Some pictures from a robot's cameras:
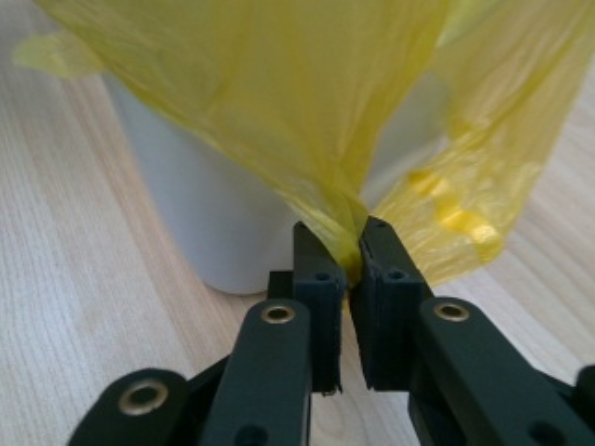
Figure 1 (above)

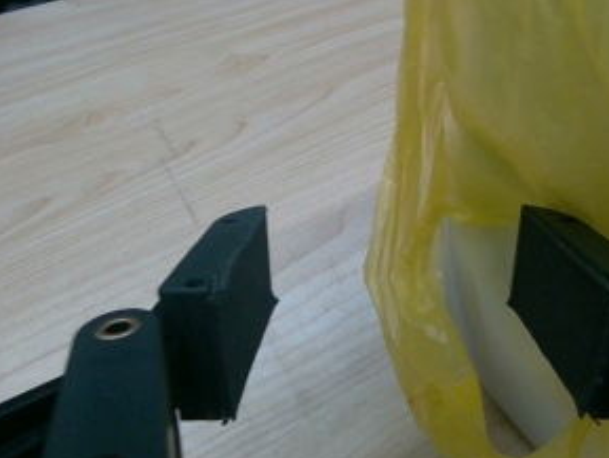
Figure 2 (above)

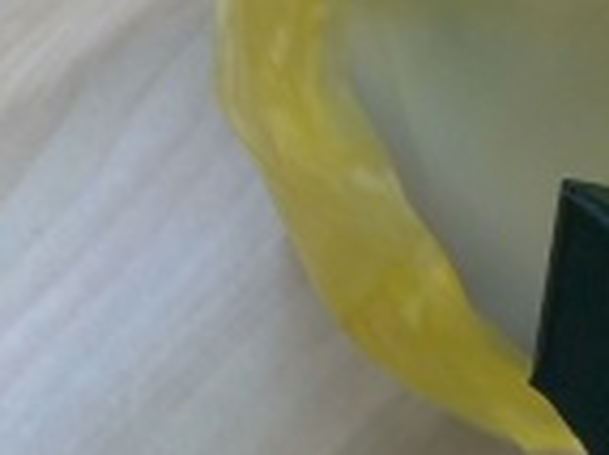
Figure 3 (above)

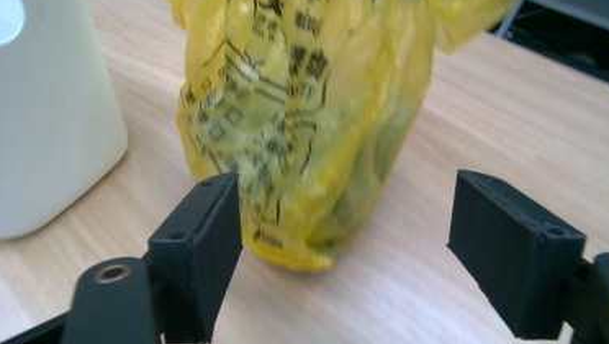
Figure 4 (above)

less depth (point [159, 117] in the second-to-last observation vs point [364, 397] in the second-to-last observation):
point [364, 397] in the second-to-last observation
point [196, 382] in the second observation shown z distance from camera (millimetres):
79
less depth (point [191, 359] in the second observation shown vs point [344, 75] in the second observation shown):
point [191, 359] in the second observation shown
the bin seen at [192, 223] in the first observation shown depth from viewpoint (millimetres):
138
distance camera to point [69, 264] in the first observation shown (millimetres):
167
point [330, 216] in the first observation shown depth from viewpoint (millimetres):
98
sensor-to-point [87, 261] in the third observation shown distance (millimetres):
208
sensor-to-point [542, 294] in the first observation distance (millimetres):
184
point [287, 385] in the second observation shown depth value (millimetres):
189
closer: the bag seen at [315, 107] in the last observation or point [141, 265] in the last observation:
point [141, 265] in the last observation
